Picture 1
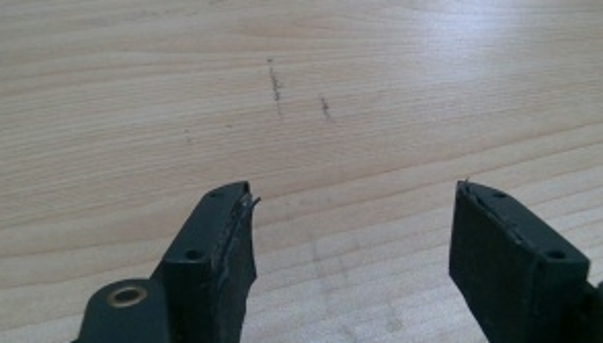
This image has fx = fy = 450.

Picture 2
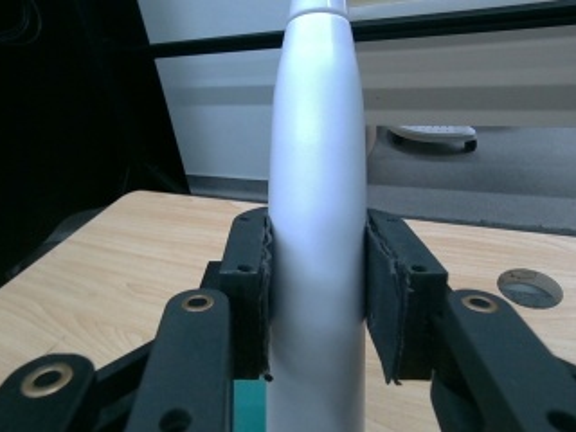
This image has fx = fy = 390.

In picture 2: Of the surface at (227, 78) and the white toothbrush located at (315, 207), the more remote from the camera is the surface at (227, 78).
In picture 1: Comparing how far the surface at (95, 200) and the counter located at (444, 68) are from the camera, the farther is the counter located at (444, 68).
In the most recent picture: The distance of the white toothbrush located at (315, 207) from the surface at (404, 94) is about 1.319 m.
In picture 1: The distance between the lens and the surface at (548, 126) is 0.199 m.
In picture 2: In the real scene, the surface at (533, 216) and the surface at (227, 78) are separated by 1.165 m, point to point.
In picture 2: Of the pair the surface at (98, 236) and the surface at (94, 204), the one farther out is the surface at (94, 204).
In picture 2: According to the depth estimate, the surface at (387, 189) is 1.611 m from the camera.
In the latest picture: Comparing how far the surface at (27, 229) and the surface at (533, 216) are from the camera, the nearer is the surface at (27, 229).
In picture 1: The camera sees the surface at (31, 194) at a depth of 0.179 m.
